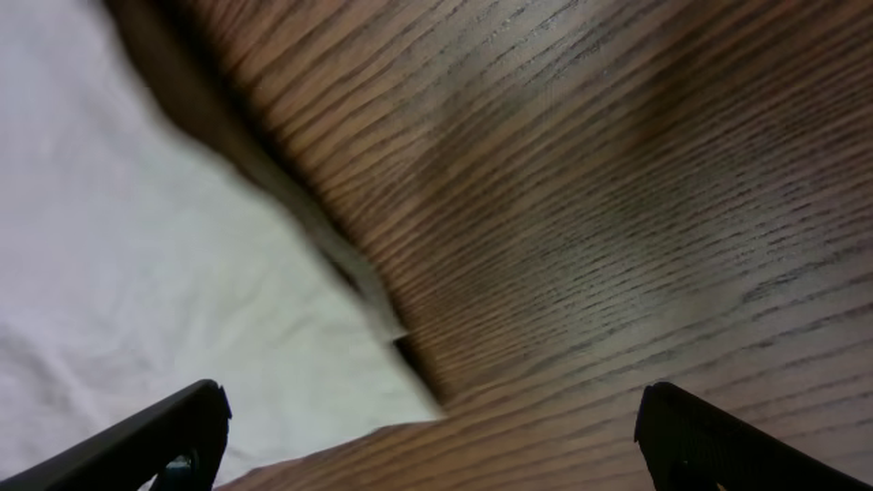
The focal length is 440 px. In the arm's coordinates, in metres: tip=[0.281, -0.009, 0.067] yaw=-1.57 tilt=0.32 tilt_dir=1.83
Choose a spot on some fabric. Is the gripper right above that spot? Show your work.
Fabric: pixel (171, 288)
Going straight down, the gripper lands at: (499, 241)
Error right in the picture ≈ -0.176 m
Error up in the picture ≈ -0.061 m
Picture right, in the arm's axes = (cos(yaw), sin(yaw)) = (cos(-1.57), sin(-1.57)) = (0.001, -1.000)
Picture up, in the arm's axes = (-sin(yaw), cos(yaw)) = (1.000, 0.001)
Move = error right × picture right + error up × picture up = -0.176 × (0.001, -1.000) + (-0.061) × (1.000, 0.001) = (-0.061, 0.176) m
Target = tip + move = (0.281, -0.009) + (-0.061, 0.176) = (0.220, 0.167) m
Length of the move = √((-0.061)² + 0.176²) = 0.186 m
Lined up (within 0.02 m)? 0.186 ≥ 0.02, so no
